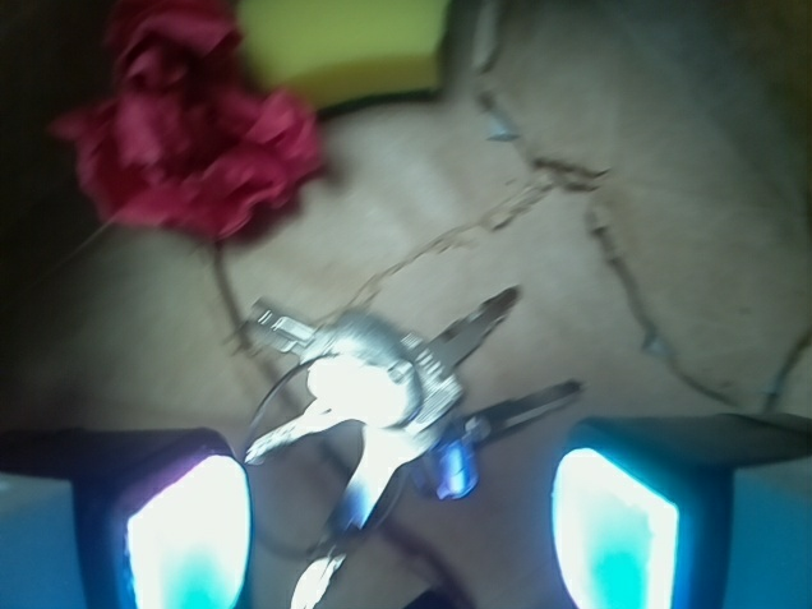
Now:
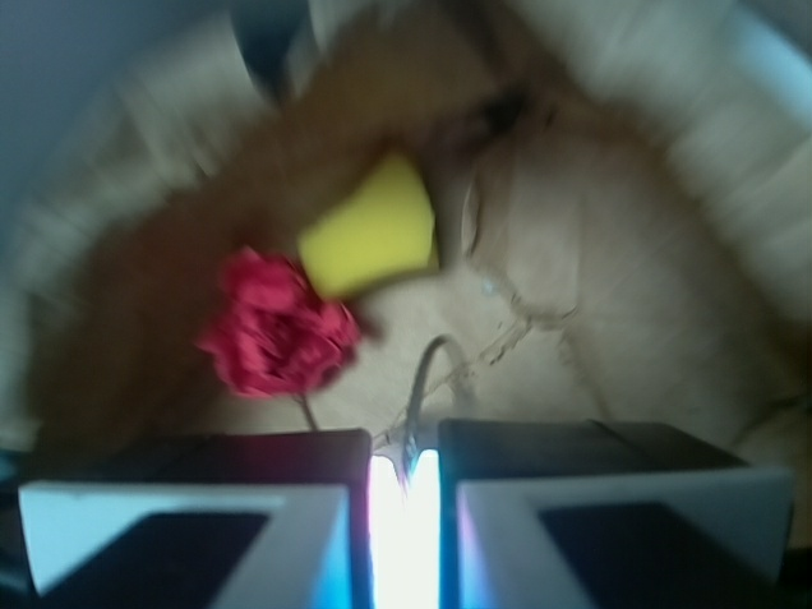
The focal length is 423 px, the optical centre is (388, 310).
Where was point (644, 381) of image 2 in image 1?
[687, 269]
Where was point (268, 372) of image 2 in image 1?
[165, 173]
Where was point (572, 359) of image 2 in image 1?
[601, 233]
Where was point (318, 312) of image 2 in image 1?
[259, 99]
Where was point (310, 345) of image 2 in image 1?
[238, 157]
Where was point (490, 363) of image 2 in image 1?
[494, 229]
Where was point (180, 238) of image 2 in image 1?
out of view
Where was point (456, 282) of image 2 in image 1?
[456, 119]
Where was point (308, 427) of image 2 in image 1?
[221, 302]
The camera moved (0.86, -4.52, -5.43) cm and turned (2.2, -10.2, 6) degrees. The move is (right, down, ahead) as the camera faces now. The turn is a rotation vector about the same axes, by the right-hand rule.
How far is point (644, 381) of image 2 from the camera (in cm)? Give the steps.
In image 1: (687, 269)
Lens distortion: too large to triangulate
Estimated depth: about 15.7 cm
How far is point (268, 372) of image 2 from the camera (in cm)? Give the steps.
In image 1: (165, 173)
Lens distortion: small
With the camera's turn undone = (165, 173) rotated by (-2.2, 10.2, -6) degrees = (245, 218)
Disparity in y = 218 - 372 = -154 px
Pixels from centre = 218 - 310 = -92 px
Depth = (focal length * move down - pixels from centre * move ahead) / disparity = (423 * (-4.52) - (-92) * (-5.43)) / (-154) = (-1911.96 - 499.56) / (-154) = -2411.52 / (-154) = 15.7 cm
